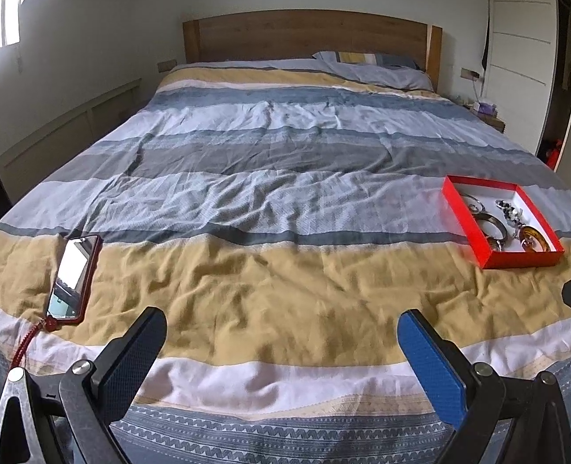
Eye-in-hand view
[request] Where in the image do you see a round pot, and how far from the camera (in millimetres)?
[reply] I don't see any round pot in this image.
